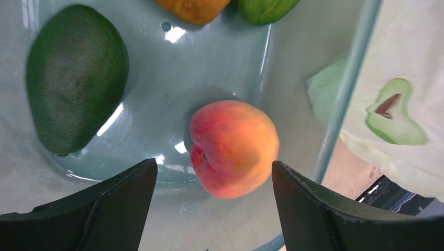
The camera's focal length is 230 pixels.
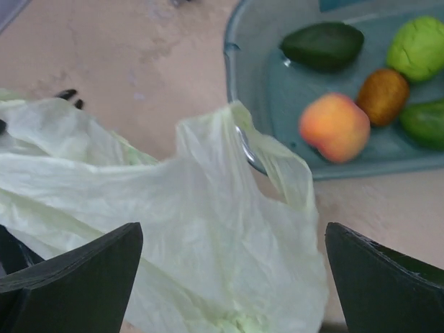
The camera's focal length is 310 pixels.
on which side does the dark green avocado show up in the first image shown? left
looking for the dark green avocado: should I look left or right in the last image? right
